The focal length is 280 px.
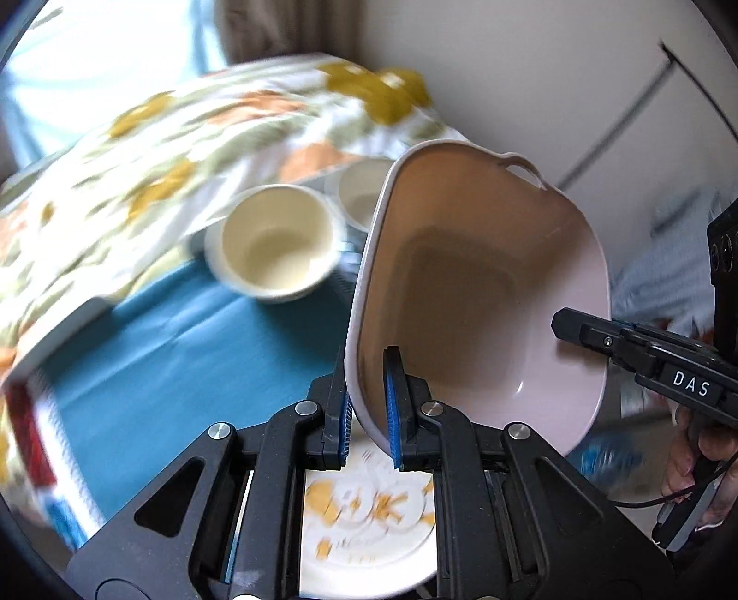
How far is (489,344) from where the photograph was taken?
0.543 ft

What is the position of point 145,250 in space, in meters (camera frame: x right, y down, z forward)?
(-0.420, -0.058, 0.406)

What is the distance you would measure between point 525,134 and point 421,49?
19.84 inches

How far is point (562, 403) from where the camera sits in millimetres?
127

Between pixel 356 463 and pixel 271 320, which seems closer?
pixel 356 463

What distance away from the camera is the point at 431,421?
0.235ft

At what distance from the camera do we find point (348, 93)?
2.300 feet

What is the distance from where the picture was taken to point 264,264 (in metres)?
0.264

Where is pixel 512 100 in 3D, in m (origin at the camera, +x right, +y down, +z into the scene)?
(0.436, -0.554, 0.658)

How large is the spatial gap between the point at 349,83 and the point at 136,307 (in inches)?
35.24

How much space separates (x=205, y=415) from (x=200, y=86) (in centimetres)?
95.8

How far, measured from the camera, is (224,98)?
0.634 m

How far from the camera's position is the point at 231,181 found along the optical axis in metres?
0.505

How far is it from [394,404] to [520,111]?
0.917m

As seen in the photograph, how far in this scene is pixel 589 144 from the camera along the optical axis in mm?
537

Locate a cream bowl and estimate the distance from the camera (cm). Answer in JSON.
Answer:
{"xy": [274, 244], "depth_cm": 26.8}

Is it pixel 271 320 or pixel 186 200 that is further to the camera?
pixel 186 200

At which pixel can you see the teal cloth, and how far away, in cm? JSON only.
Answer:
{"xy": [184, 350], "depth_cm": 22.5}

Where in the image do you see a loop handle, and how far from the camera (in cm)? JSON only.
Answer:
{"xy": [524, 161], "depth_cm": 13.3}

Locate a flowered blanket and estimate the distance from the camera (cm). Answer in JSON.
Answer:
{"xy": [193, 147], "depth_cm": 54.3}

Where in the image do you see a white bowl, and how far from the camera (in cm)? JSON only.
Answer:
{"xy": [357, 194], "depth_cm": 30.5}

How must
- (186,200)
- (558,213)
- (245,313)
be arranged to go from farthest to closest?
(186,200) > (245,313) > (558,213)
